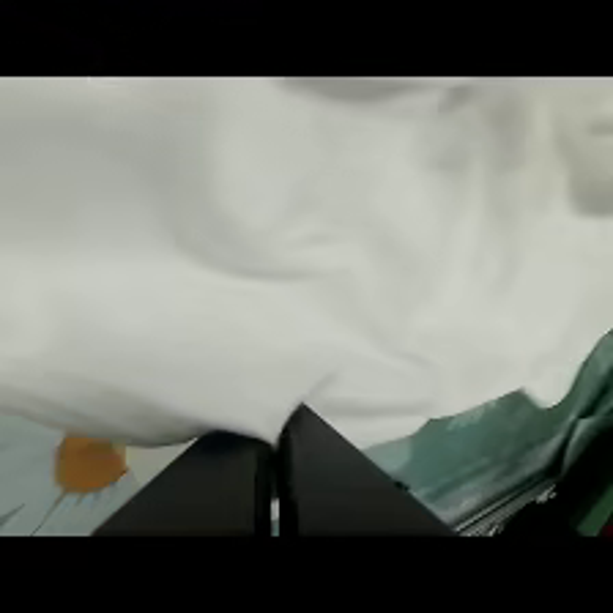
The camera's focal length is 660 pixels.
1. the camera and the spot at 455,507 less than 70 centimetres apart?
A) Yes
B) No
A) Yes
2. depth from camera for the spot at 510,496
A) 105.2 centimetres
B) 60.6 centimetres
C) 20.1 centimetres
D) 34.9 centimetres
B) 60.6 centimetres
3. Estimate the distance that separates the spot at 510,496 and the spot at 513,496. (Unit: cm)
0.6 centimetres
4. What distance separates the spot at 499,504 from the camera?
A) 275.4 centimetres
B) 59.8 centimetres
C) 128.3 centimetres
B) 59.8 centimetres
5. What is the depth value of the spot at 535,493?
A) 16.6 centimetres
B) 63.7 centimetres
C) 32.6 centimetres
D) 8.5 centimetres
B) 63.7 centimetres
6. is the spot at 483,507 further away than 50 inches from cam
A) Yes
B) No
B) No
